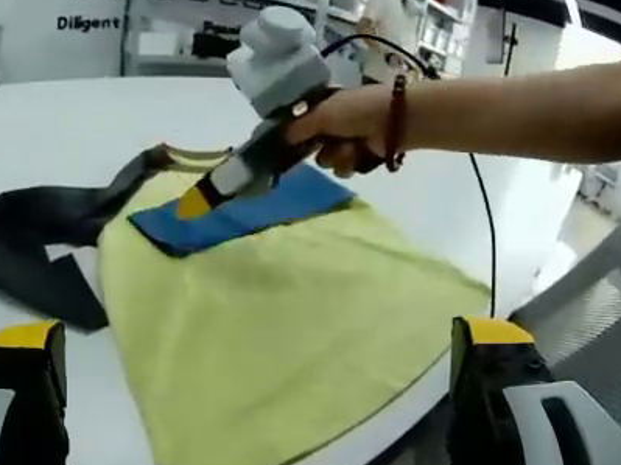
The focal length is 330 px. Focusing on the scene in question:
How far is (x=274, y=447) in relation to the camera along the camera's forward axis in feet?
0.578

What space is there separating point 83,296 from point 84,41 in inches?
103.66

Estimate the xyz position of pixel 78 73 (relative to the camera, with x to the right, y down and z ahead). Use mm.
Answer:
(-1787, -1185, 1874)

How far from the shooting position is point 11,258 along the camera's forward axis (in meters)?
0.200

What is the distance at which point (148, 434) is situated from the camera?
0.521ft

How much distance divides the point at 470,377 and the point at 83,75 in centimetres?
284.4

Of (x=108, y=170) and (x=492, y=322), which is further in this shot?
(x=108, y=170)

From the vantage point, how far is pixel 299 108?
0.817ft

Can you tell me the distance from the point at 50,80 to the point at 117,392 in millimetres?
2714

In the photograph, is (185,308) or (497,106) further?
(185,308)

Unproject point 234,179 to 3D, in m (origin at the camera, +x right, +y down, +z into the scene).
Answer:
(-0.058, -0.040, 0.246)

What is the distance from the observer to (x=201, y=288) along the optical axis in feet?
0.888

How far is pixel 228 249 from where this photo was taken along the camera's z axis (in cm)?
32.4

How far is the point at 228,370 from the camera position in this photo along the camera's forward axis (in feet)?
0.704

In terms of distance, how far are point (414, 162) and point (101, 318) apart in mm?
688

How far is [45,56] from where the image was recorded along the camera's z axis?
5.307 feet

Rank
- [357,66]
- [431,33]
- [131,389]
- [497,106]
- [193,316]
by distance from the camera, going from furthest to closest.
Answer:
[431,33], [357,66], [193,316], [497,106], [131,389]
